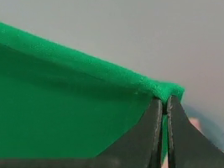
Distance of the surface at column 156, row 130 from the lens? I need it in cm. 10
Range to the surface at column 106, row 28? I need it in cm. 66
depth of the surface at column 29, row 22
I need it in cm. 72
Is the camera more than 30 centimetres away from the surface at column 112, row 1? yes
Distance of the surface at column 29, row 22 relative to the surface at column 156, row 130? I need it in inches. 26
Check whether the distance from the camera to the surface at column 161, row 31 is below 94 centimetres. yes
